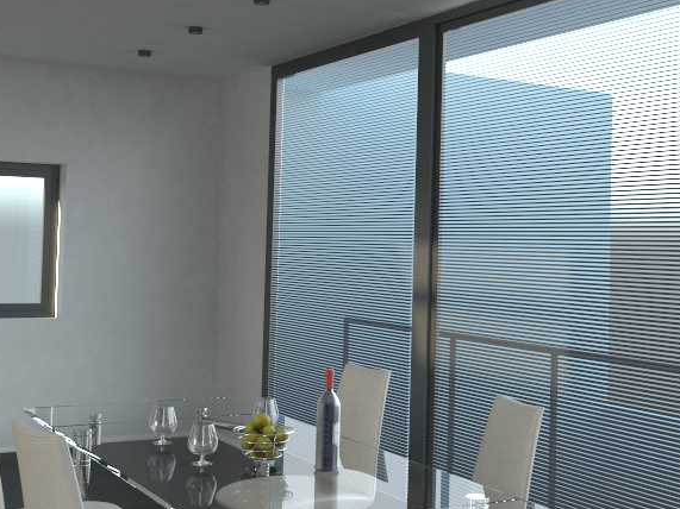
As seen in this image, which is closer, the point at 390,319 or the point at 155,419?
the point at 155,419

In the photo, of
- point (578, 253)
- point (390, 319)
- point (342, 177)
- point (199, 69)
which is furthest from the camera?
point (199, 69)

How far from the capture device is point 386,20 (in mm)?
5698

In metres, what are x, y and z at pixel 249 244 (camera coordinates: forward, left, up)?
(7.56, 0.64, 0.07)

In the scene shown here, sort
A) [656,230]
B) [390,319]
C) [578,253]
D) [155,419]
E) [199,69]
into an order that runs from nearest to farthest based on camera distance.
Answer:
[155,419]
[656,230]
[578,253]
[390,319]
[199,69]

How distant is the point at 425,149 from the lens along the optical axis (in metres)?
5.55

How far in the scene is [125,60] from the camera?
7251 millimetres

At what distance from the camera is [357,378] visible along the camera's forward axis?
445cm

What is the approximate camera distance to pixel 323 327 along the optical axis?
652cm

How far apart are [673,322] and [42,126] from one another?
16.3 ft

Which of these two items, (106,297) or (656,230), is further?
(106,297)

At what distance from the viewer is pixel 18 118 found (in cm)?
739

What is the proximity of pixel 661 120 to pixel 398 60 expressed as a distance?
2060 mm

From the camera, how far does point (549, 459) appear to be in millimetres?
4618

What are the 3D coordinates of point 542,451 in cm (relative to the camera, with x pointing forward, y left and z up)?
(468, -90, -87)

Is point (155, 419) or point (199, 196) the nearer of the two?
point (155, 419)

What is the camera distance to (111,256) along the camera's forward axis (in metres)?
7.72

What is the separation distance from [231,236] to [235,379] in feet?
3.45

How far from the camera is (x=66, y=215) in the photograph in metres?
7.56

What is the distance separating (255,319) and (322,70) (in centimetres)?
186

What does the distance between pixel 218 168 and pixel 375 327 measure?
8.55ft

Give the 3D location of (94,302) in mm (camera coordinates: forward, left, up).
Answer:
(7671, 1749, -341)

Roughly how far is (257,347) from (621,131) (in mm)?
3729
